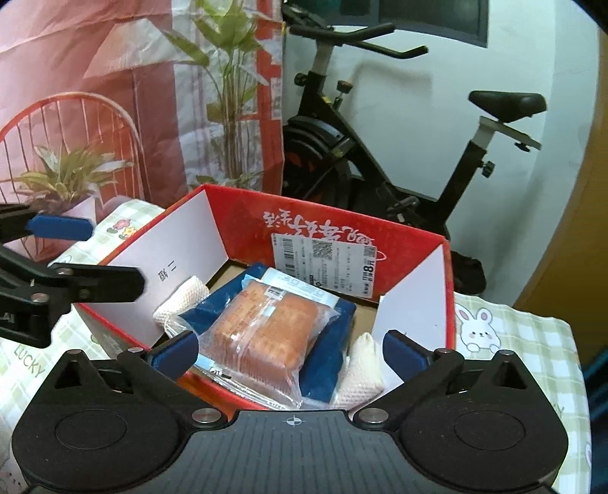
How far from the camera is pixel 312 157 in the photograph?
99.7 cm

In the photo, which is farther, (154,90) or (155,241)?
(154,90)

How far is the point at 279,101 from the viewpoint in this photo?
839 millimetres

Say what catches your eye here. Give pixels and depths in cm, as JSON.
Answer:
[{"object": "white rolled cloth", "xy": [361, 372], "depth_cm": 21.8}, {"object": "orange bread packet", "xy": [262, 334], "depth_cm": 23.0}, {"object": "exercise bike", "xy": [363, 155], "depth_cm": 90.0}, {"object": "dark blue packet", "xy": [331, 353], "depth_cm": 25.1}, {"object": "red cardboard box", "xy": [304, 232], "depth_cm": 33.3}, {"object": "tabletop", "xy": [524, 334], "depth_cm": 31.4}]

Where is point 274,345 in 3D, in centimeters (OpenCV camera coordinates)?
(-1.3, 6.4, 22.2)

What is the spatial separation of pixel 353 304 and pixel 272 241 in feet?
0.418

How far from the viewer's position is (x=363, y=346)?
0.245 metres

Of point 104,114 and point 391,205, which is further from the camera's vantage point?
point 391,205

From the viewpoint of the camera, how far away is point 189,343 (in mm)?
117

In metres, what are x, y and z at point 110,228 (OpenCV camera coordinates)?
(-0.376, -0.077, 0.501)

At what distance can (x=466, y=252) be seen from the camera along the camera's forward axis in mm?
1090

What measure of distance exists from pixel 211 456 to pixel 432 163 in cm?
120.0

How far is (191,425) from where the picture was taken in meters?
0.052

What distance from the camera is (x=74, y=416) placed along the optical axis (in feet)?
0.141

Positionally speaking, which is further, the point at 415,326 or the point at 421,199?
the point at 421,199

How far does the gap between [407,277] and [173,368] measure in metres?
0.277

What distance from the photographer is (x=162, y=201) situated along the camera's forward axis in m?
0.684

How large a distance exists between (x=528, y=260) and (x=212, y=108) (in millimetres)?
986
